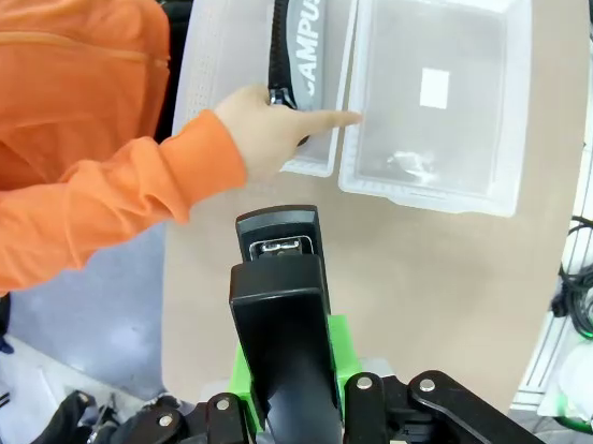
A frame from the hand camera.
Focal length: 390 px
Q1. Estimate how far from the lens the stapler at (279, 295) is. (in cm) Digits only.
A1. 11.2

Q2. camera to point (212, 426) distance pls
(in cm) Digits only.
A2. 9.3

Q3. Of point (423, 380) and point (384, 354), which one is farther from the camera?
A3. point (384, 354)

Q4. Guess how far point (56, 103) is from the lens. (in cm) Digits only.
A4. 42.0

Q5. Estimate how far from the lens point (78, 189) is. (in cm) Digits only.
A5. 30.5

